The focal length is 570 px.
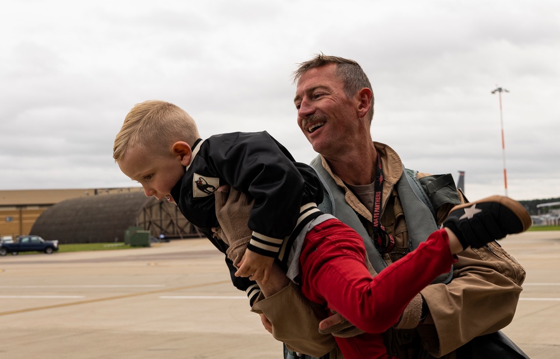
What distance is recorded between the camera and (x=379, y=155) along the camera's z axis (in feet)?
10.2

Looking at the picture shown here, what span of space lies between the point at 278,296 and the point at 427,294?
2.06 feet

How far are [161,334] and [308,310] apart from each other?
6420mm

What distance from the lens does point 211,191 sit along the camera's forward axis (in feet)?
8.11

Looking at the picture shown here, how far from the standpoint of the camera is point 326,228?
91.0 inches

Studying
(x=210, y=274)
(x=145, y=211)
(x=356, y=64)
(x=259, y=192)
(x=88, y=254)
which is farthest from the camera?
(x=145, y=211)

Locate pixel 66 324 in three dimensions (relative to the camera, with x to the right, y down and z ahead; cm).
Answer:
(-361, 245, 968)

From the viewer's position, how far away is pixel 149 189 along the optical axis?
273 centimetres

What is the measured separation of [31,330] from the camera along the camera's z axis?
361 inches

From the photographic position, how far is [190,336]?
8.01 m

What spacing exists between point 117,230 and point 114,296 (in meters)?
57.7

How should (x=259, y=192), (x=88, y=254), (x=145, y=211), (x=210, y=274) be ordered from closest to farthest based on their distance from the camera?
(x=259, y=192), (x=210, y=274), (x=88, y=254), (x=145, y=211)

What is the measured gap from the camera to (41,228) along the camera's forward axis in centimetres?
7650

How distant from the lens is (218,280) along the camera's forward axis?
16.3 metres

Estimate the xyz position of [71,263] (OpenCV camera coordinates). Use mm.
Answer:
(-10485, 4248, 28859)

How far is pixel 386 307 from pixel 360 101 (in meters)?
1.38

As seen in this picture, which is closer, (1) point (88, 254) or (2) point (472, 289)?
(2) point (472, 289)

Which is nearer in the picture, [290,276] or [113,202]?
[290,276]

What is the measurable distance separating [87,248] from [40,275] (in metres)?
35.2

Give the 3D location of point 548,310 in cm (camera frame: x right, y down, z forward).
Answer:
(415, 203, 886)

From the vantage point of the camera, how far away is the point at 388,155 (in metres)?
3.03

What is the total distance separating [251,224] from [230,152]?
35 cm
